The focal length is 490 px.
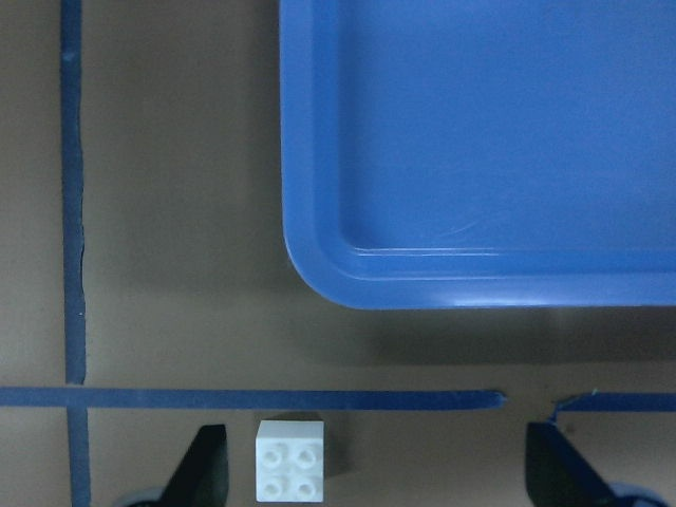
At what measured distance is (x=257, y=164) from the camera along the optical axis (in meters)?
0.239

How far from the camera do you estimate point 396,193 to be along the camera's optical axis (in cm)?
24.0

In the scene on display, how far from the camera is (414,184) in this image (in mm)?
240

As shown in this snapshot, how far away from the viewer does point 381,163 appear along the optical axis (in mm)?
239

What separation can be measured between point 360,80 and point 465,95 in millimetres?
51

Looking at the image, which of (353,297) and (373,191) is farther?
(373,191)

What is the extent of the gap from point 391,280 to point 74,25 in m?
0.193

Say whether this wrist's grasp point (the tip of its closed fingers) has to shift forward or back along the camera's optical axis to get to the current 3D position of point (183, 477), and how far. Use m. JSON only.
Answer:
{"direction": "back", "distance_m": 0.045}

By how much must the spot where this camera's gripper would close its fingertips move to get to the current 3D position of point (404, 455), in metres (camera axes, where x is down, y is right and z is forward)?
(0.046, 0.020, 0.093)

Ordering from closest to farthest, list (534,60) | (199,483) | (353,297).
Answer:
(199,483), (353,297), (534,60)

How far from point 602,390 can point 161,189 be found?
245mm

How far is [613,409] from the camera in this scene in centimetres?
25.2

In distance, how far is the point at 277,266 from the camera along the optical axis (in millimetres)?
244

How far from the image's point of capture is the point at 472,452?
253mm

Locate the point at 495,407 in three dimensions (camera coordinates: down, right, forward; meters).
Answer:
(0.078, 0.080, 0.251)

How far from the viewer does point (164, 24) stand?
233mm

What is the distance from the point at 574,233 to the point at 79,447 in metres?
0.272

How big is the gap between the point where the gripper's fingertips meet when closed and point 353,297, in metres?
0.067

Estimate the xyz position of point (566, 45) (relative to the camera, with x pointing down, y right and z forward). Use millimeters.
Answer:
(-101, 109, 236)

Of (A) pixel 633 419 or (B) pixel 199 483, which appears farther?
(A) pixel 633 419

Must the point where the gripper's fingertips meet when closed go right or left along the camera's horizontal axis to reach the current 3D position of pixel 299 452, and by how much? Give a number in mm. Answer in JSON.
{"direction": "left", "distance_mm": 32}

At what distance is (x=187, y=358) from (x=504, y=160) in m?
0.186

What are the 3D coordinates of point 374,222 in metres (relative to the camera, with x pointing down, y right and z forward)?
(-0.016, 0.017, 0.241)

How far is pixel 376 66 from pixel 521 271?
0.118 meters

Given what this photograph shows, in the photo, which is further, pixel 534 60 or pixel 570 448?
pixel 534 60

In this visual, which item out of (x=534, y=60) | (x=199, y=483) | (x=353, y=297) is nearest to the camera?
(x=199, y=483)

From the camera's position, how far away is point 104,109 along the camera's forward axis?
236 millimetres
